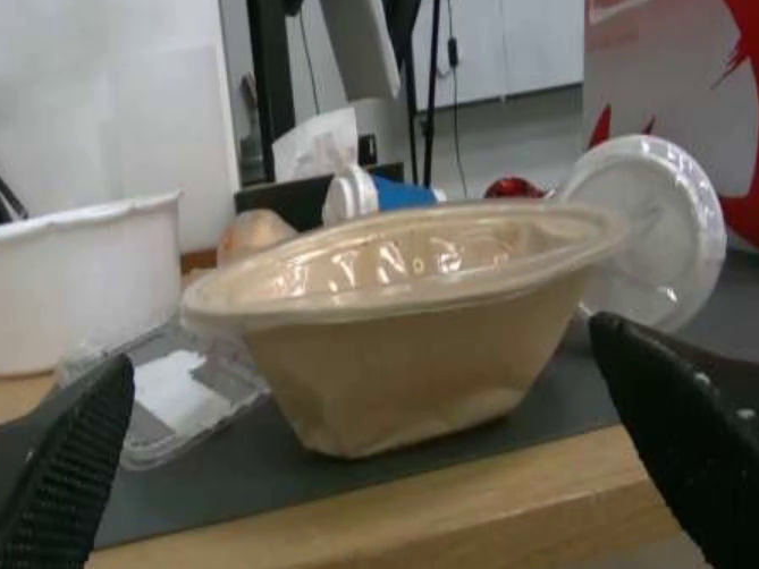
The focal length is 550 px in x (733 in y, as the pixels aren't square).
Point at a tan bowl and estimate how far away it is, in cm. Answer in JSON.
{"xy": [397, 328], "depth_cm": 20.2}
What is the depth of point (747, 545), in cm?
7.6
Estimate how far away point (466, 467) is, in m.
0.23
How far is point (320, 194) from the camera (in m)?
0.71
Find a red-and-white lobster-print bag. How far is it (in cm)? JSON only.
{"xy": [722, 5], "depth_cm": 39.9}
